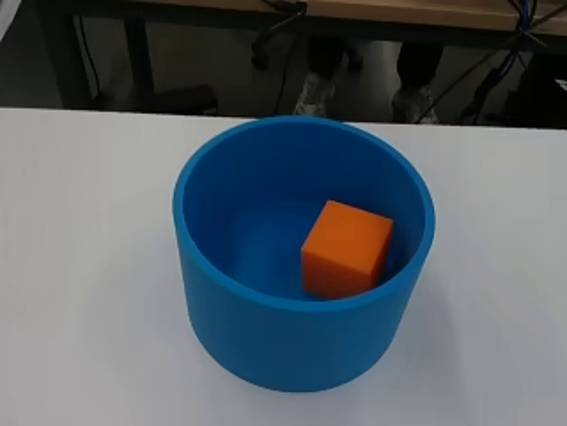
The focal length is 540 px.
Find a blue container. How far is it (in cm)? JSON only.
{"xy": [266, 332], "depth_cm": 31.0}
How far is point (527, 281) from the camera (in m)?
0.437
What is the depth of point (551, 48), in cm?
101.7
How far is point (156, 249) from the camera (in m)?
0.433
